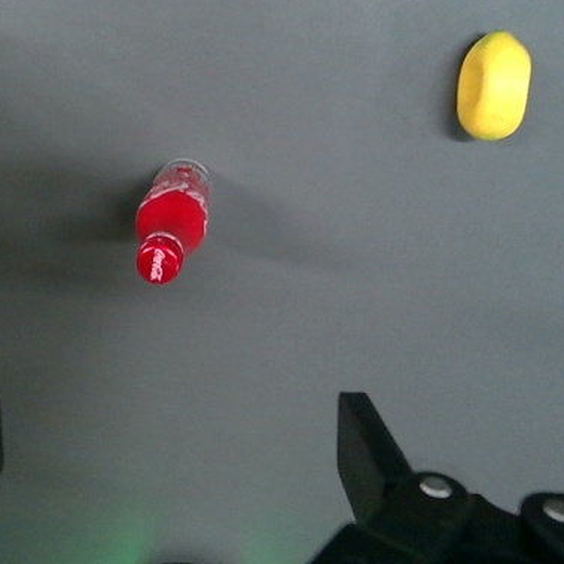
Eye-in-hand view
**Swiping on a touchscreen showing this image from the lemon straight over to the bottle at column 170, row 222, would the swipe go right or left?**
Left

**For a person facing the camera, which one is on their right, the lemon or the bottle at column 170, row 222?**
The bottle

